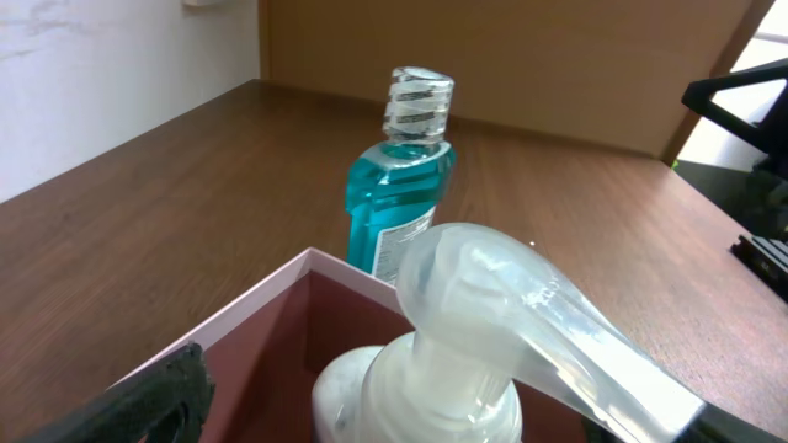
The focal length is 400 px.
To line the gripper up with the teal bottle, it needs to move 0.004 meters right.
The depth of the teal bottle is 0.205 meters.
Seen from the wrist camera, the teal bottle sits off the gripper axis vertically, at 0.005 meters up.
